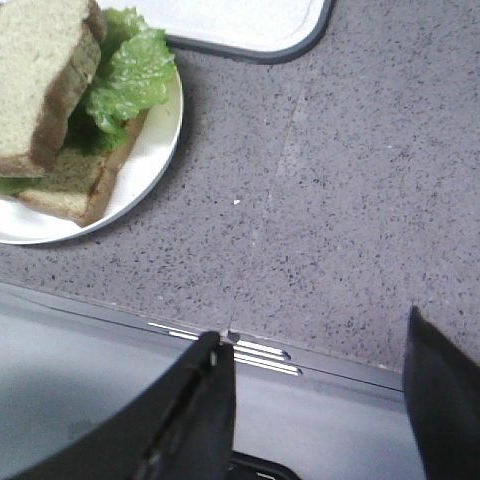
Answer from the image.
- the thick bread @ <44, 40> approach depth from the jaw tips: 23 centimetres.
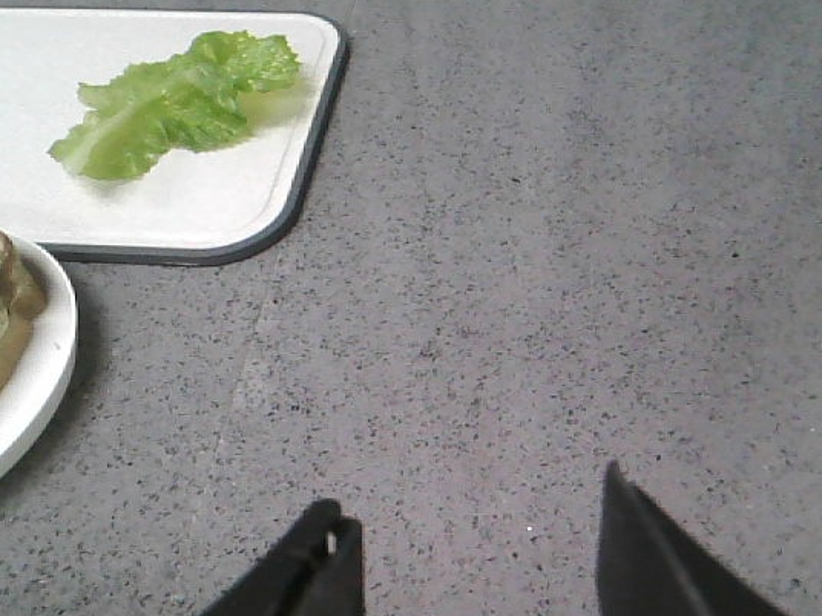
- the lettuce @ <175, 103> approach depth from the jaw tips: 37 centimetres.
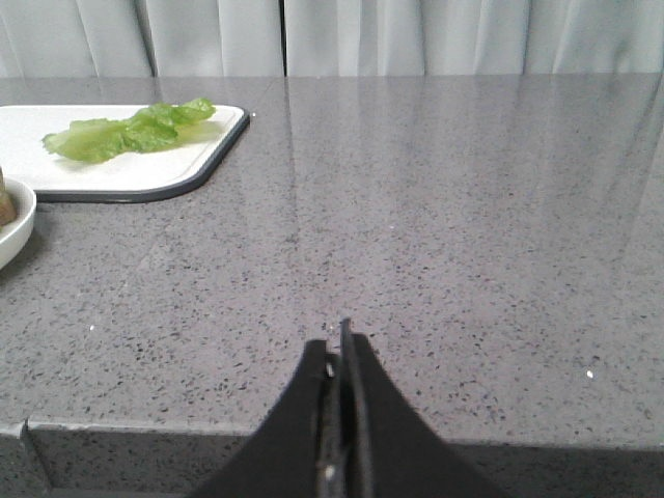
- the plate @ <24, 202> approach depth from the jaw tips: 23 centimetres.
